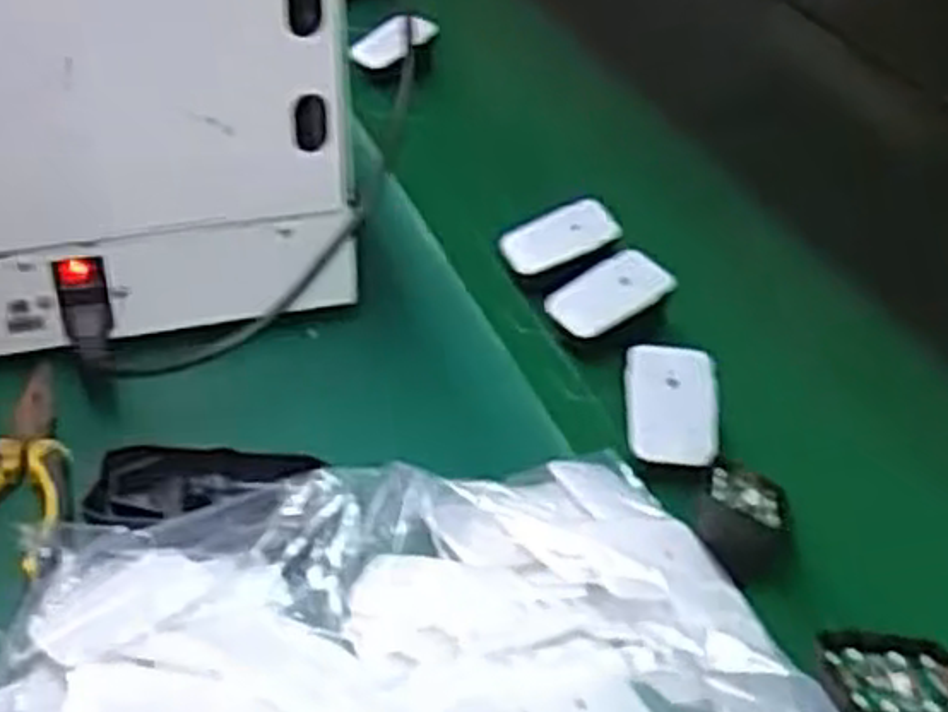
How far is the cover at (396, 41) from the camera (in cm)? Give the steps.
Edges: (356, 67), (428, 19)
Physical size ≈ 7.2 cm
Size in the image = √((428 − 356)² + (67 − 19)²) = 87 px
Focal length ≈ 1190 px
Depth = focal length × physical size / size in the image = 1190 × 7.2 / 87 = 98.5 cm
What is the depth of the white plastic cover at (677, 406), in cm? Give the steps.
Edges: (671, 346), (671, 467)
Physical size ≈ 6.3 cm
Size in the image = 467 − 346 = 121 px
Depth = focal length × physical size / size in the image = 1190 × 6.3 / 121 = 62.0 cm
